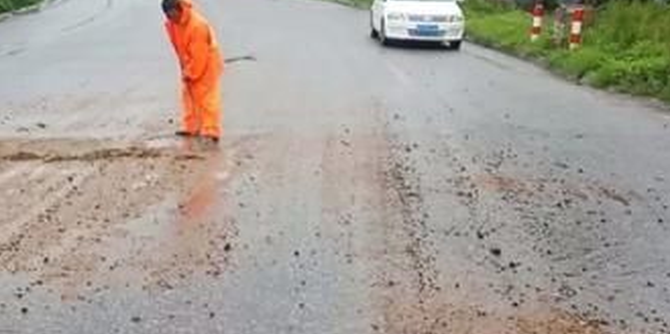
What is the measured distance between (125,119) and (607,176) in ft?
16.0

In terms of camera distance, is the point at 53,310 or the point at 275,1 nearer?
the point at 53,310

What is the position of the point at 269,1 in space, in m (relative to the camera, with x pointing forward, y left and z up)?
(46.24, 2.92, 7.41)

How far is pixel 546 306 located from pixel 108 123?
20.4ft

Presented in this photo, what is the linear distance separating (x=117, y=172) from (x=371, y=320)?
3601 mm

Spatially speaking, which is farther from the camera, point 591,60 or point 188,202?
point 591,60

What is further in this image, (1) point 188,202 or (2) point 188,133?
(2) point 188,133

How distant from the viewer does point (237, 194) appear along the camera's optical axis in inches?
292

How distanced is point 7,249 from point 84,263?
53 cm

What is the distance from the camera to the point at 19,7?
3488 cm

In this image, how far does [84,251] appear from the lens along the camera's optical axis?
5881 mm

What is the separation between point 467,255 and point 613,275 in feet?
2.69

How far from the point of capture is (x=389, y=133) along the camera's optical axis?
410 inches

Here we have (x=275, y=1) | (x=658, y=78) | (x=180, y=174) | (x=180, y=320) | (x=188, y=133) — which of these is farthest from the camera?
(x=275, y=1)

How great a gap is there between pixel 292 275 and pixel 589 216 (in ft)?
8.59

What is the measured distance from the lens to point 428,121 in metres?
11.3

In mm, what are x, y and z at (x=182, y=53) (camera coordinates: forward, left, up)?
(9706, 1442, 1067)

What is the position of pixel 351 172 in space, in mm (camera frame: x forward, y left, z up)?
(8417, -128, -41)

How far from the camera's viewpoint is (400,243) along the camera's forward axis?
6.37 metres

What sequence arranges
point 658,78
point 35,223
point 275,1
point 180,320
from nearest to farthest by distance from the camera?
point 180,320 → point 35,223 → point 658,78 → point 275,1

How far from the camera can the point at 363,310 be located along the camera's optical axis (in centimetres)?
513

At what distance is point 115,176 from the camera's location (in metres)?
7.84

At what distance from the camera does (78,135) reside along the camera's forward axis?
966 centimetres
